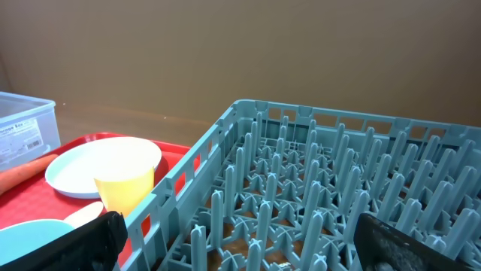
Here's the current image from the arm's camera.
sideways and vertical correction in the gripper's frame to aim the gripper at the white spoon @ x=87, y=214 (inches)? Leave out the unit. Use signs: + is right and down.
(-8.0, 6.3)

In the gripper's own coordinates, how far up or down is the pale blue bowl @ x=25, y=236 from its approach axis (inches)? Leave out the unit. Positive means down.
5.3

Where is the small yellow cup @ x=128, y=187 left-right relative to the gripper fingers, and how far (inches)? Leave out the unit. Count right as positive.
-5.1

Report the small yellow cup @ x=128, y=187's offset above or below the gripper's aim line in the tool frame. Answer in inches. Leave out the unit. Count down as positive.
4.0

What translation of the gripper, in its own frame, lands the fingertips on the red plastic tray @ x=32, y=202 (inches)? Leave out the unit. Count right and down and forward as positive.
(-11.9, 6.5, 8.2)

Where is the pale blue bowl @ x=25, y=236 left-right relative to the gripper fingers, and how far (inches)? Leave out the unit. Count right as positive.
-8.9

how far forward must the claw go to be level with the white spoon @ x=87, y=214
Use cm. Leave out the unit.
17.7

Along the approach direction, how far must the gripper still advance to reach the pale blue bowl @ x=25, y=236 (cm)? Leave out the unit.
11.5

